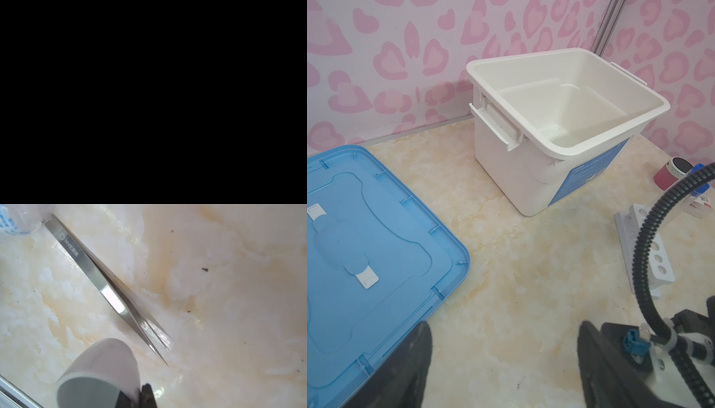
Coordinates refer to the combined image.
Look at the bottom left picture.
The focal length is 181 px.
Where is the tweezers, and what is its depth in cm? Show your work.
Position in the image: (100, 281)
Edges: (102, 295), (121, 280)
Size in pixels = √((121 − 102)² + (295 − 280)²) = 24 px
Actual size ≈ 1.7 cm
Depth = focal length × actual size / size in pixels = 181 × 1.7 / 24 = 12.8 cm
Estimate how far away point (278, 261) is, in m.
0.115
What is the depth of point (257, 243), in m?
0.114
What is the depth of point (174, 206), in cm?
11.4
